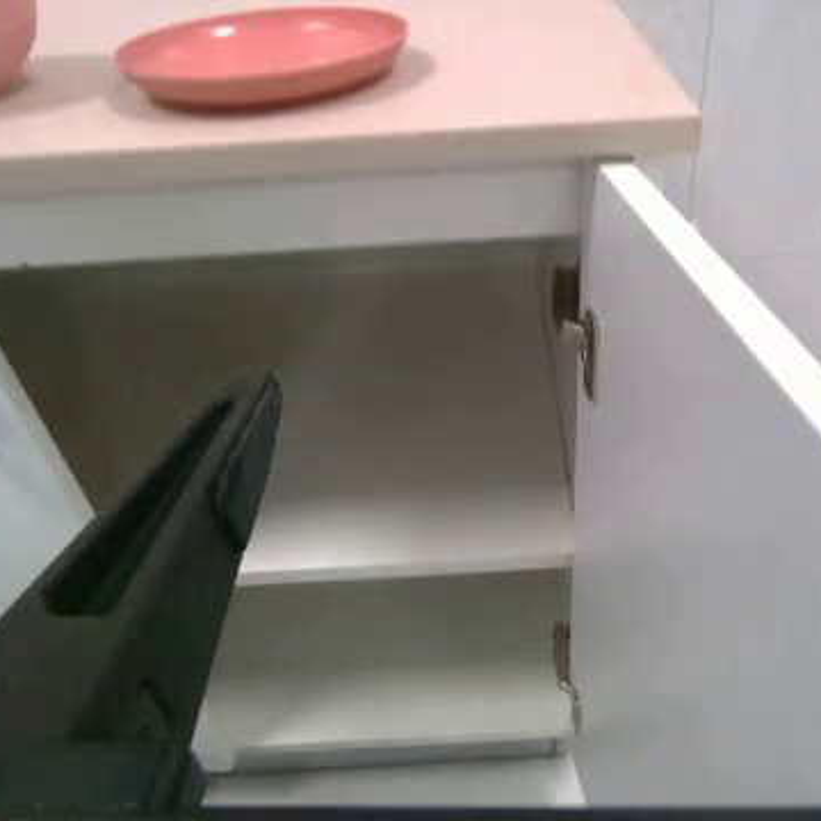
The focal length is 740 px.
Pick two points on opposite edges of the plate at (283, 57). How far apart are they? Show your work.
Actual size: about 15.0 cm
Endpoints: (123, 76), (404, 44)
Apparent size = sqrt((404 - 123)^2 + (76 - 44)^2) = 283 px
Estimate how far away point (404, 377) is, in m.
0.771
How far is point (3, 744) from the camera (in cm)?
6.1
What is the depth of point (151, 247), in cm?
39.4
